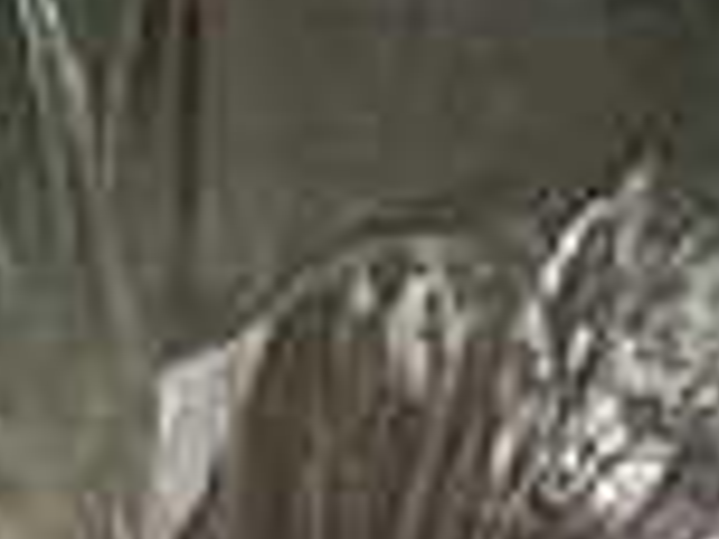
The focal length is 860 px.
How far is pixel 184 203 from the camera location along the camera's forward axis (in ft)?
0.44

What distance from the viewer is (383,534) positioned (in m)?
0.13

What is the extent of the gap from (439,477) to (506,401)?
15mm

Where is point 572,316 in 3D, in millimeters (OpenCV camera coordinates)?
(32, 8, 137)

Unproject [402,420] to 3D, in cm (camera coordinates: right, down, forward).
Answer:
(0.6, 2.3, 13.0)

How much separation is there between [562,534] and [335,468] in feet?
0.12

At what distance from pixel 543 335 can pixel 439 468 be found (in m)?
0.03

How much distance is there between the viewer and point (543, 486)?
0.13m

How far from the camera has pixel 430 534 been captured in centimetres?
12.9

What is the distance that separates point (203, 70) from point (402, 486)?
2.90 inches

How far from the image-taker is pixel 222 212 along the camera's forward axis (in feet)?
0.44

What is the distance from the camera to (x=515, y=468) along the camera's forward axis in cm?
13.2

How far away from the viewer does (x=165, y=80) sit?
14.0 centimetres

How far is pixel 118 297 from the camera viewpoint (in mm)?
132
